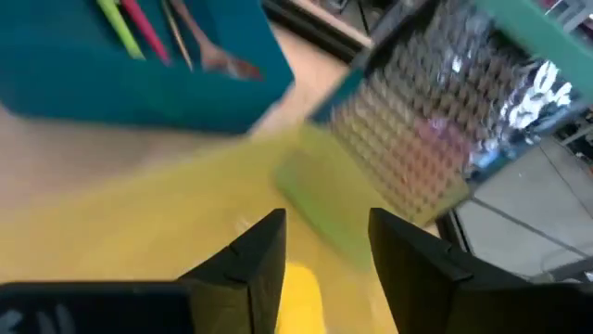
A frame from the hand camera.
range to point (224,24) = 31.9 cm
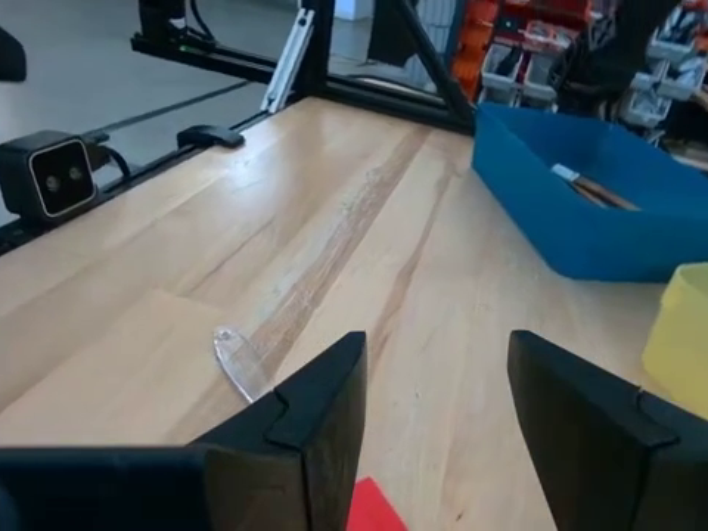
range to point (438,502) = 20.5 cm
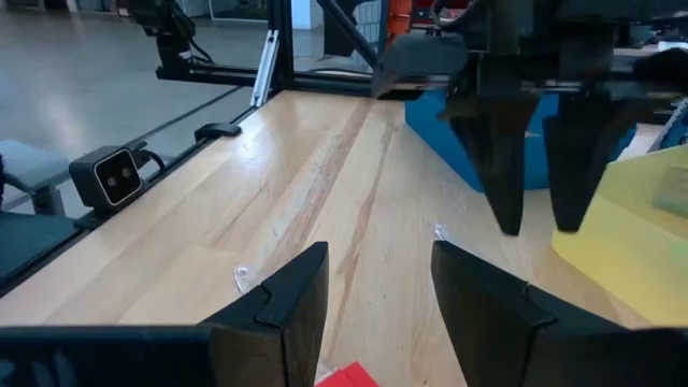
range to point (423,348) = 22.1 cm
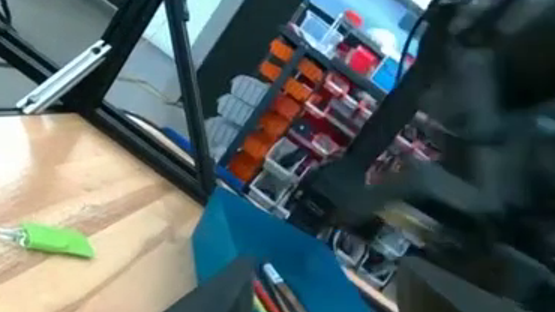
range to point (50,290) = 35.2 cm
